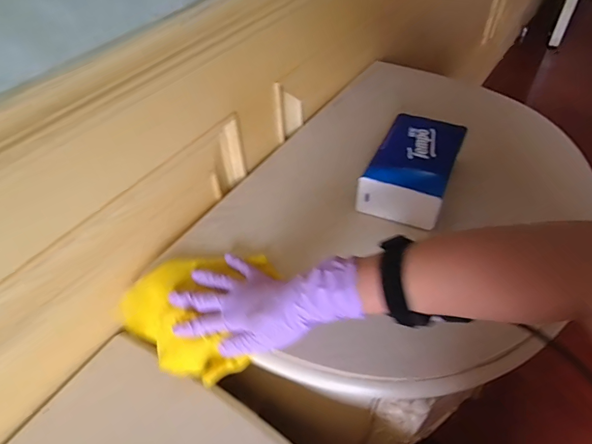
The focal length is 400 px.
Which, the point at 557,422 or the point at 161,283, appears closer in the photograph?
the point at 161,283

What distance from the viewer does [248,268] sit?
1.528ft

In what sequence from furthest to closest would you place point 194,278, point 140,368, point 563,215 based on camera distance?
1. point 563,215
2. point 140,368
3. point 194,278

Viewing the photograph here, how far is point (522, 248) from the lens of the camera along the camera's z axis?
0.297m

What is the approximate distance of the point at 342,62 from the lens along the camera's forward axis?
70.1 centimetres

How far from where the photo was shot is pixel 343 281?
34.1 cm

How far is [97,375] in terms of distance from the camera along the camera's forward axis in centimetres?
52.5

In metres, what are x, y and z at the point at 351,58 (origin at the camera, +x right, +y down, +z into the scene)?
(0.095, -0.281, 0.710)

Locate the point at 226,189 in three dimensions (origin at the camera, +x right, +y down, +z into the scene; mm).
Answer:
(-109, -49, 623)

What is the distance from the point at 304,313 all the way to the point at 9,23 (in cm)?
34.3

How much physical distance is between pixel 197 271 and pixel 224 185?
0.190 metres

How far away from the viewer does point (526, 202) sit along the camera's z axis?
73.0 centimetres

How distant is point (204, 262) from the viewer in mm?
483

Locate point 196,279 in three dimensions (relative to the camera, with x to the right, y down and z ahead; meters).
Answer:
(-0.116, 0.068, 0.460)

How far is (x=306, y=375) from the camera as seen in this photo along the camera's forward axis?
0.404 m

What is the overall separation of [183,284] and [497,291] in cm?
32.6

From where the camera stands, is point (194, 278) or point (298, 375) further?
point (194, 278)

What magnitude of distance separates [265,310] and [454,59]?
5.657 ft

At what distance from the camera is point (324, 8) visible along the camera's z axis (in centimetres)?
59.8

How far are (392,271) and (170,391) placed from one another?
41.8 cm

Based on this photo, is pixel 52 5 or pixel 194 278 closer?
pixel 52 5

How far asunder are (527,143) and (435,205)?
1.071 feet

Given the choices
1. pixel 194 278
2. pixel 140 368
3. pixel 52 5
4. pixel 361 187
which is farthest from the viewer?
pixel 140 368
